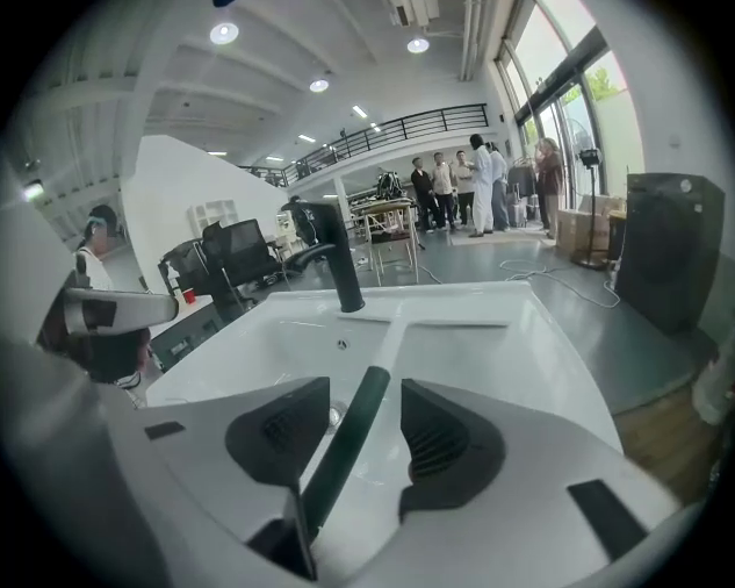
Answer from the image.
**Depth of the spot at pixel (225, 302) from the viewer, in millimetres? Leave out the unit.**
2051

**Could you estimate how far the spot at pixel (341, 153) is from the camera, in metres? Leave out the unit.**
5.242

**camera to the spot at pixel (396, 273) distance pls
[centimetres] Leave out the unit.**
185.1

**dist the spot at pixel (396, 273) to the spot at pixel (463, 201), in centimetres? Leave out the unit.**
286.5

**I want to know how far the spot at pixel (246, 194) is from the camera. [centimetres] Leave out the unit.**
342.7

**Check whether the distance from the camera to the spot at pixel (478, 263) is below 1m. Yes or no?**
No

